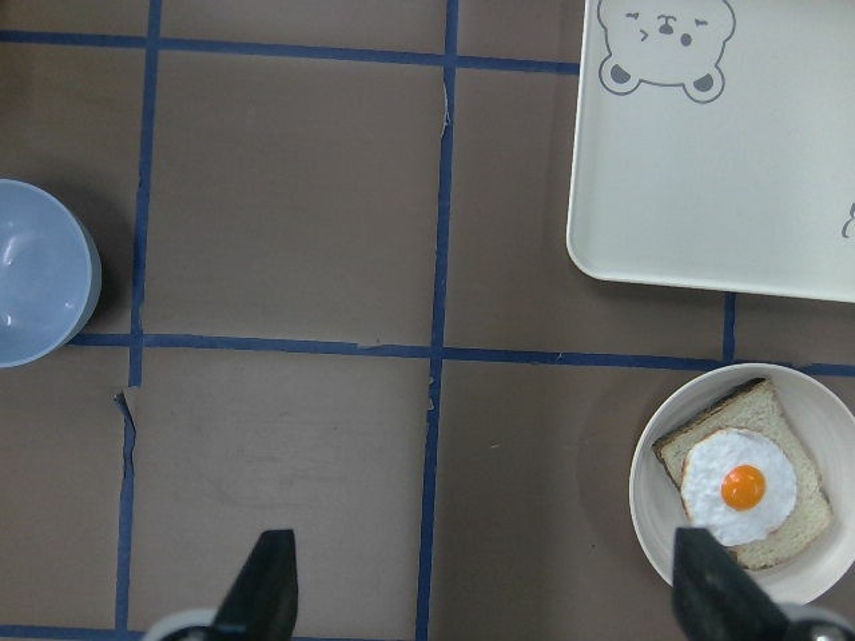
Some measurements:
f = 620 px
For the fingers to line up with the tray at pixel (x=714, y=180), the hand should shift 217 millimeters to the right.
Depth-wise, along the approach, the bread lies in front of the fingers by 327 millimeters.
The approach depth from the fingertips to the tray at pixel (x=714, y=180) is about 367 millimeters.
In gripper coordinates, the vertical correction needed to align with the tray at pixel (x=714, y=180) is 134 millimeters up.
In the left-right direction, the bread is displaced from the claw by 237 millimeters to the right.
